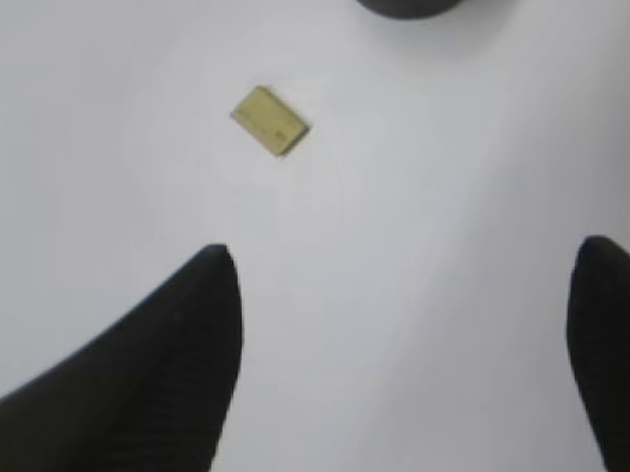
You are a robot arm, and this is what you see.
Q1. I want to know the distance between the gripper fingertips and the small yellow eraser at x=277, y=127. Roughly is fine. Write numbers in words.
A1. Twenty-two centimetres.

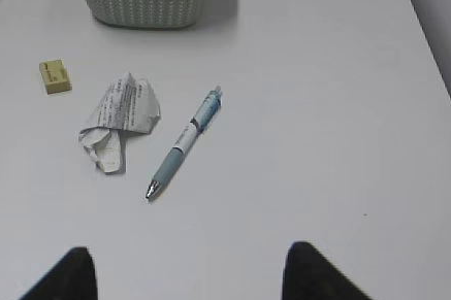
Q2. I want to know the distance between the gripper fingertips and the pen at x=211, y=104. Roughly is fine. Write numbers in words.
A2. Thirty-six centimetres.

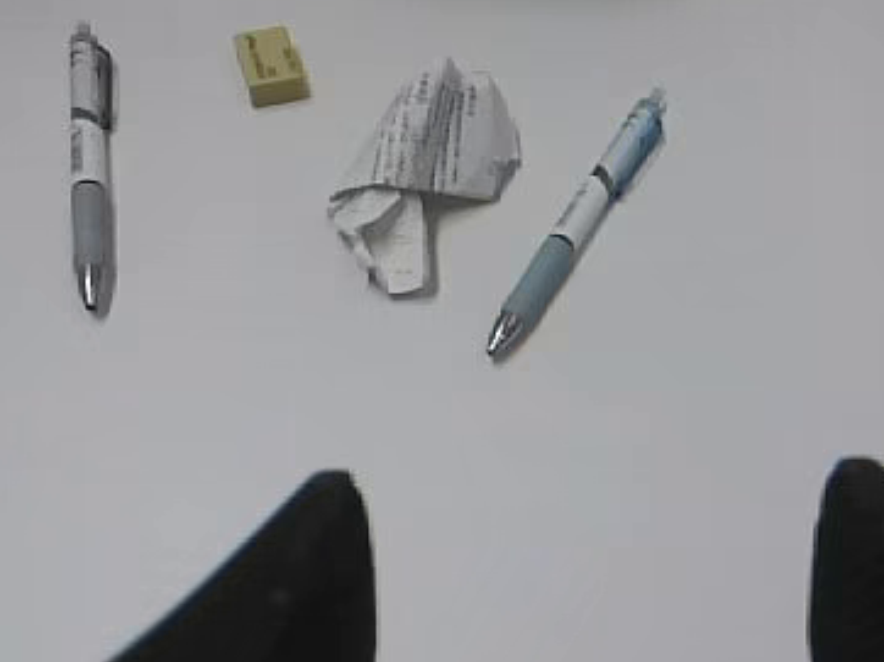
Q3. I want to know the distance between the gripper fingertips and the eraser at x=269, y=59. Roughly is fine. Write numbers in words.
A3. Thirty-nine centimetres.

